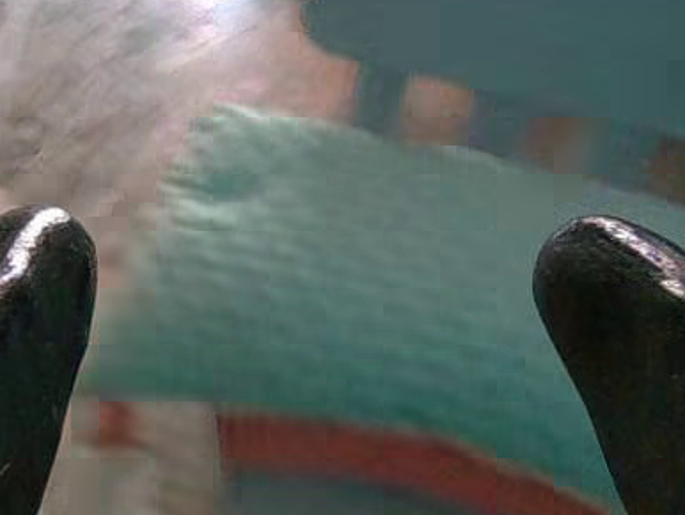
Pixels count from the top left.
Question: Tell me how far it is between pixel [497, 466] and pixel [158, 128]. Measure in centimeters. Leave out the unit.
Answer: 86.5

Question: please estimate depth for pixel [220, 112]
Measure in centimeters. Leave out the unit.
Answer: 54.6

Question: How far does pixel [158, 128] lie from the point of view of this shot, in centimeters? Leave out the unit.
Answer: 113.3

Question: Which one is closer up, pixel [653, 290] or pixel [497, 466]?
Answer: pixel [653, 290]

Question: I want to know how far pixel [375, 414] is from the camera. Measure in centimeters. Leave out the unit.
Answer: 41.5

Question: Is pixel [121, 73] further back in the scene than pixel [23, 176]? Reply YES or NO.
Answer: YES.

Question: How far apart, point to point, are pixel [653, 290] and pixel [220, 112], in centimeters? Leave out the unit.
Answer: 49.3

